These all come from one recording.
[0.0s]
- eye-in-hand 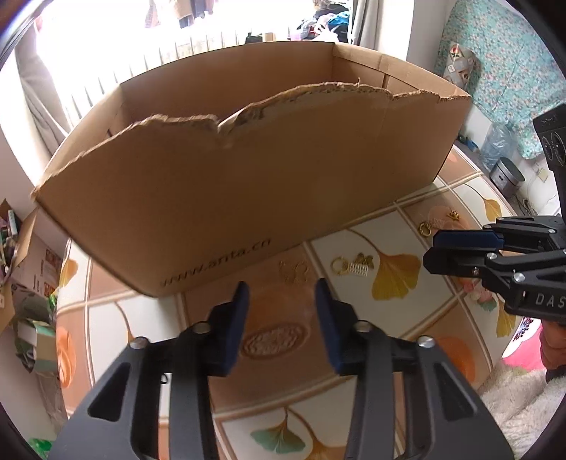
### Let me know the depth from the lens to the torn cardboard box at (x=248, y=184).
85 mm

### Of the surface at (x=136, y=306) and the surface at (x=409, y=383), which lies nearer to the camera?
the surface at (x=409, y=383)

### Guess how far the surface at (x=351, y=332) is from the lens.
77 mm

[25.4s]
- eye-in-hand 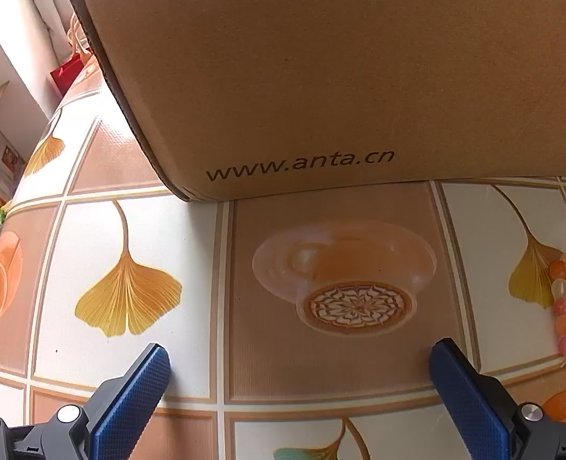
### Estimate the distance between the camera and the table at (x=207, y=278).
120 mm

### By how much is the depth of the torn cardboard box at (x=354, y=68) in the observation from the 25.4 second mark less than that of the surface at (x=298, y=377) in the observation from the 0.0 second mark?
23 mm

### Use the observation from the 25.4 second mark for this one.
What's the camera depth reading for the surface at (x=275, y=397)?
98 mm

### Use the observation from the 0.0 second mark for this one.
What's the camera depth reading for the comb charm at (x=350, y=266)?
140 mm

